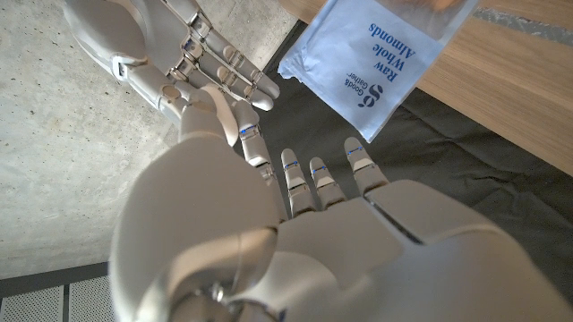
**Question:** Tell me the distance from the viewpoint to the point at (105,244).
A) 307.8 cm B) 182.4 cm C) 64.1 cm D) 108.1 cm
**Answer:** D

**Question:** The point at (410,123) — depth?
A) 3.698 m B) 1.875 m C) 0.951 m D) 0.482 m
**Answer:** D

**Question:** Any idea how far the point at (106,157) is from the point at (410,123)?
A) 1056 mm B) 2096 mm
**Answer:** A

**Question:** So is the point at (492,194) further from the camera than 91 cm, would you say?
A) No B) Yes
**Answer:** A

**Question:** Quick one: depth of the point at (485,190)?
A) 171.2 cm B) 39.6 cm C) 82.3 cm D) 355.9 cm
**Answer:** B

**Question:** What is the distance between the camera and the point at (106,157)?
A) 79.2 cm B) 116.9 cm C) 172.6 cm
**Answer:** A

